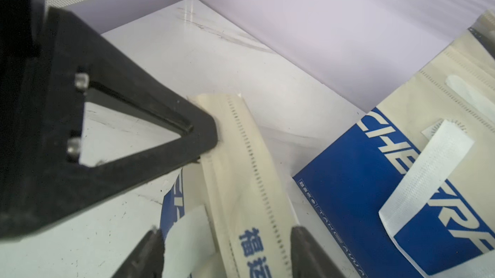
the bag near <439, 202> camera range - 23.2 centimetres.
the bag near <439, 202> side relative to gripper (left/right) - Right.
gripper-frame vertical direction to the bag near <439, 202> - Down.
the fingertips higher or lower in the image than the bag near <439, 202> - Lower.
